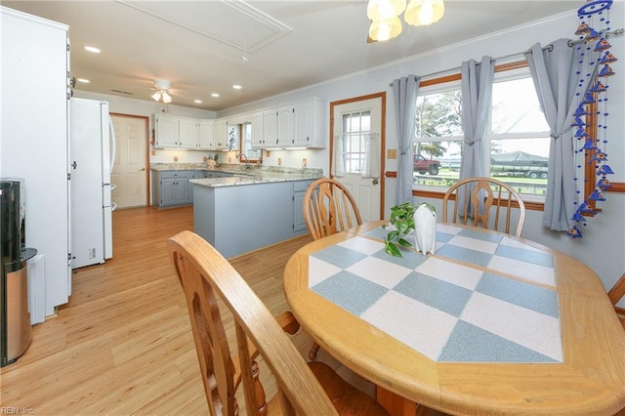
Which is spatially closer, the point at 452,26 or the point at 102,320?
the point at 102,320

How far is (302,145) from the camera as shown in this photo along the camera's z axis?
4207 millimetres

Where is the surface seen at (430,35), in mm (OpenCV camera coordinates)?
(1169, -1712, 2635)

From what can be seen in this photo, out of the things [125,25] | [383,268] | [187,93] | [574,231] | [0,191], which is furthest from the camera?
[187,93]

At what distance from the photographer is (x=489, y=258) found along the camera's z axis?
111 cm

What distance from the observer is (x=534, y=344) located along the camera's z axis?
600 millimetres

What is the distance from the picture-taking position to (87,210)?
2.60 meters

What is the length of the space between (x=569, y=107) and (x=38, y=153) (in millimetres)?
3896

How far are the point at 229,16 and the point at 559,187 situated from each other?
3180 millimetres

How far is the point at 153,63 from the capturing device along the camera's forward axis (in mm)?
3549

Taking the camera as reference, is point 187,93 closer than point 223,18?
No

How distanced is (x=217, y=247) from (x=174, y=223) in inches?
83.1

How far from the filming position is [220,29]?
2.58 metres

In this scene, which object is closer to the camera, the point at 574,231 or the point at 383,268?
the point at 383,268

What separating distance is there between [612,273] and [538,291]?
209 centimetres

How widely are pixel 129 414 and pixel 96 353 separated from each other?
0.57 meters

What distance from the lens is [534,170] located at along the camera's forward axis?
8.19 feet

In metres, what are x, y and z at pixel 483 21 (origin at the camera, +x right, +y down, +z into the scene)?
(1.54, -1.67, 2.38)

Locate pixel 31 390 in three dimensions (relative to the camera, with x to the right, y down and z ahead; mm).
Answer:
(-1361, 883, 1286)

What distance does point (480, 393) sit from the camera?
474 mm

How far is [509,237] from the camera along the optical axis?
142cm

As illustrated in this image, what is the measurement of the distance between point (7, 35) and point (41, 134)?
57 cm

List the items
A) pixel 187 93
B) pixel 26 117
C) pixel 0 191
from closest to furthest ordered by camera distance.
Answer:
pixel 0 191
pixel 26 117
pixel 187 93
